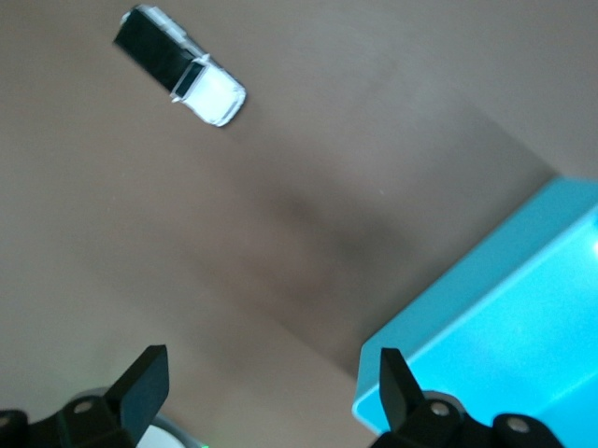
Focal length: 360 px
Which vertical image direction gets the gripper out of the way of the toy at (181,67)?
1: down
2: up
1: down
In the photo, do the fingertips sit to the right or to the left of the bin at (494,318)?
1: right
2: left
2: left
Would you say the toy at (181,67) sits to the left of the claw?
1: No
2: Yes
2: Yes
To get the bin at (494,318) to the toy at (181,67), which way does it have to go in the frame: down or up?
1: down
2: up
2: up
